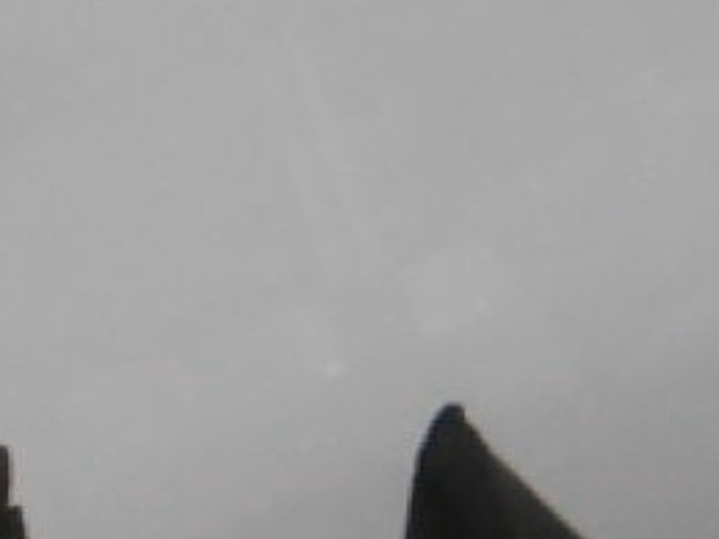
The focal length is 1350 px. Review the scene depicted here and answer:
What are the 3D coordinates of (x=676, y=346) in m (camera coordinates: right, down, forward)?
(0.100, 0.024, 0.445)

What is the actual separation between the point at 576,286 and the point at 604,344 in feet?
0.083

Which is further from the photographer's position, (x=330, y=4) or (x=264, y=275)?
(x=264, y=275)

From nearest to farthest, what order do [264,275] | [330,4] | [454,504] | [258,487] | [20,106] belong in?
[454,504] → [20,106] → [330,4] → [264,275] → [258,487]

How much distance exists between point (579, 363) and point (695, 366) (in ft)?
0.143

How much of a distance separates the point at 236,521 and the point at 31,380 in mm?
83

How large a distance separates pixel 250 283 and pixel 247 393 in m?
0.035

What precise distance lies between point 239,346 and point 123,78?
0.088m

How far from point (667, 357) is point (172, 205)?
178mm

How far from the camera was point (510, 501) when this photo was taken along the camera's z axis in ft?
0.359

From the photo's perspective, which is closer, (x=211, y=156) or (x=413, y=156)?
(x=211, y=156)

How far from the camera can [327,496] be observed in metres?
0.418

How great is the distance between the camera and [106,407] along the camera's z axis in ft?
1.226

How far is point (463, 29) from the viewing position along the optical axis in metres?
0.368

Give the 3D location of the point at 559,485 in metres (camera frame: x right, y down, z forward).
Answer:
(0.065, 0.070, 0.453)

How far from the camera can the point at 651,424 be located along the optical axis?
0.456 meters

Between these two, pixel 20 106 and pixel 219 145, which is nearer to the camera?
pixel 20 106

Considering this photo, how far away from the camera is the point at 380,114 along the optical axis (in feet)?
1.210

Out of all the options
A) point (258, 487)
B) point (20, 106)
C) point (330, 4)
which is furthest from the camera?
point (258, 487)

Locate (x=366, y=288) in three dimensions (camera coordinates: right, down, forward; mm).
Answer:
(2, 6, 391)

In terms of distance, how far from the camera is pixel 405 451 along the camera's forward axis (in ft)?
1.386

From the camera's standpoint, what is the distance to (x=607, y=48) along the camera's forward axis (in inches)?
15.27

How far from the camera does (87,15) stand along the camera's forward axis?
12.80 inches
